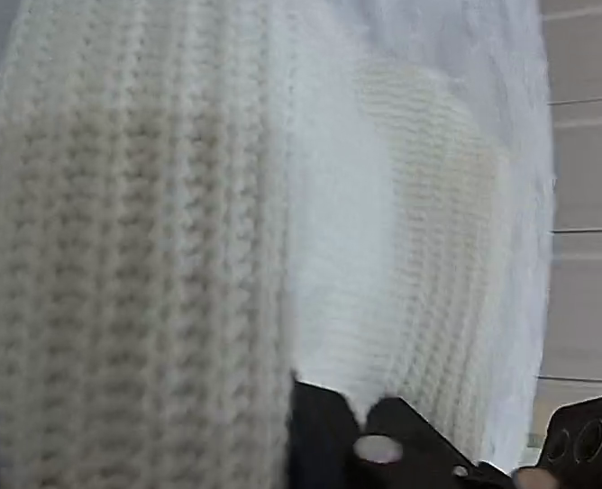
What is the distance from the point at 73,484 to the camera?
73 mm

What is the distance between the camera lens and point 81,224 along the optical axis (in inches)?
3.06

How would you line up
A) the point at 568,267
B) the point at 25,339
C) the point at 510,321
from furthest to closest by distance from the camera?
1. the point at 568,267
2. the point at 510,321
3. the point at 25,339

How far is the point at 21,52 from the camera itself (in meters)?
0.082

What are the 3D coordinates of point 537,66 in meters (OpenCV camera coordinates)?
(0.442, -0.298, 0.898)

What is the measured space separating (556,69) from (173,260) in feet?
6.211

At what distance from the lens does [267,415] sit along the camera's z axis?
8.4 centimetres

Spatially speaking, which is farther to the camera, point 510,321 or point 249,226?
point 510,321

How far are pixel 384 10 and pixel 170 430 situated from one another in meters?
0.310

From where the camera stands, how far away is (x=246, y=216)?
86 mm

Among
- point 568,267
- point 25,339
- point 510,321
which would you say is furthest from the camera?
point 568,267

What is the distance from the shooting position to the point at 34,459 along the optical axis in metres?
0.073

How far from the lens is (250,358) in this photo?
84 millimetres

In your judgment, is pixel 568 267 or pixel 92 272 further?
pixel 568 267

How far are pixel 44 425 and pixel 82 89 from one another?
0.053 metres

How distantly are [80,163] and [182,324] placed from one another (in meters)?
0.029

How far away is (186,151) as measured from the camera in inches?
3.24

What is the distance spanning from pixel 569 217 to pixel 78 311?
1.673 m

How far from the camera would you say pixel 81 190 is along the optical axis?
0.078 metres

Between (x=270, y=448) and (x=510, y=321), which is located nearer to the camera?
(x=270, y=448)

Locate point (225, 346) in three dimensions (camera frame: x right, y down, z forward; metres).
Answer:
(-0.011, 0.015, 0.082)

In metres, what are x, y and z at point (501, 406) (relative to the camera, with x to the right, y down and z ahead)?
(0.250, 0.191, 0.618)
